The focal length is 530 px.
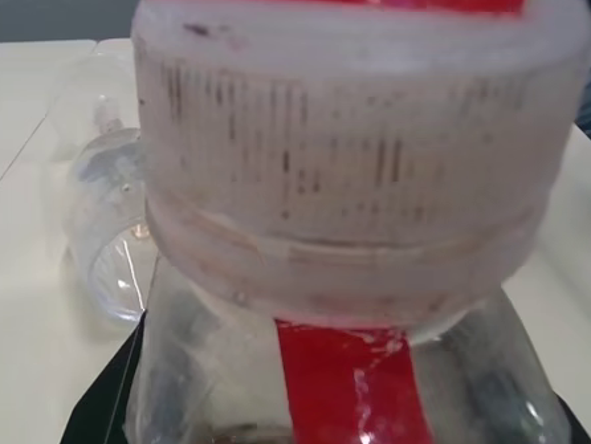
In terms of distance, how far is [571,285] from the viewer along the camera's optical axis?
25.4 cm

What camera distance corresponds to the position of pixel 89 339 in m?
0.225

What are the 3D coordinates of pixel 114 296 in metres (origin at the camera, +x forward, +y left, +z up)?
(0.228, 0.081, -0.033)

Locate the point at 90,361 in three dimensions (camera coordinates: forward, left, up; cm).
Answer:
(21.6, 8.7, -6.0)

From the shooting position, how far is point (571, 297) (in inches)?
9.76

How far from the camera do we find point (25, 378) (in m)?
0.209

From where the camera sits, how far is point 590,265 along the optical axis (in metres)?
0.265

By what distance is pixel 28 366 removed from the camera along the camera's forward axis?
0.214 metres

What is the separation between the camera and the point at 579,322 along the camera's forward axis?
0.236 m

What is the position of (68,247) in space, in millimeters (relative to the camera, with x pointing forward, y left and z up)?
(276, 123, -14)

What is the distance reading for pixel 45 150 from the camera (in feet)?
1.177

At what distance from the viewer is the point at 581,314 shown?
239 millimetres
